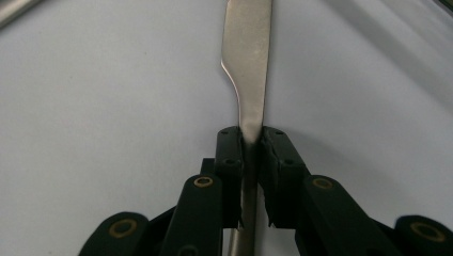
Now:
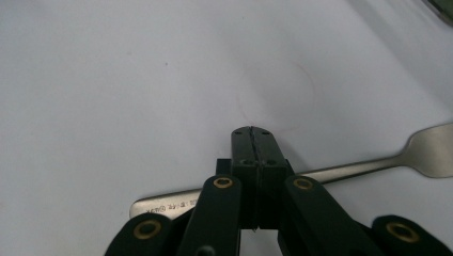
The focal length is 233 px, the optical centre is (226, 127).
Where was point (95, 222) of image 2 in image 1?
out of view
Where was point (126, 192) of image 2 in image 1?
out of view
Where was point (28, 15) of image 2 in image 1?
out of view
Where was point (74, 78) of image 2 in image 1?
out of view
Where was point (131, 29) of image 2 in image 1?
out of view
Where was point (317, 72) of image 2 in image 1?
out of view
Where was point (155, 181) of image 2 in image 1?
out of view
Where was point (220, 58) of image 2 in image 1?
out of view
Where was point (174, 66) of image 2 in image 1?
out of view
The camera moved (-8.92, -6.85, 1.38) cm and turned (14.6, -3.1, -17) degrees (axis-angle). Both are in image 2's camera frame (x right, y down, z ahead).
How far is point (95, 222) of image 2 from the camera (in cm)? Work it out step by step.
Match in image 1: out of view, so can't triangulate
Estimated depth ~ 11.3 cm
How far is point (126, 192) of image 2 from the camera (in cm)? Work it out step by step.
Match in image 1: out of view, so can't triangulate
Estimated depth ~ 11.5 cm
